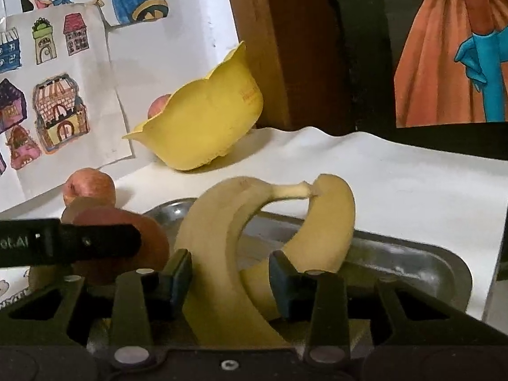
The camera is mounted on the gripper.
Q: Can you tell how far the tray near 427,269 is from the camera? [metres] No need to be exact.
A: That's 0.18 metres.
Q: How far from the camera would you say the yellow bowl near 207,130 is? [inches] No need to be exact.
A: The yellow bowl near 207,130 sits about 16 inches away.
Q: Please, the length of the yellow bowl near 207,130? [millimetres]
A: About 163 millimetres, I think.
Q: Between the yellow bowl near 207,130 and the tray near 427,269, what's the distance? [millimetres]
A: That's roughly 288 millimetres.
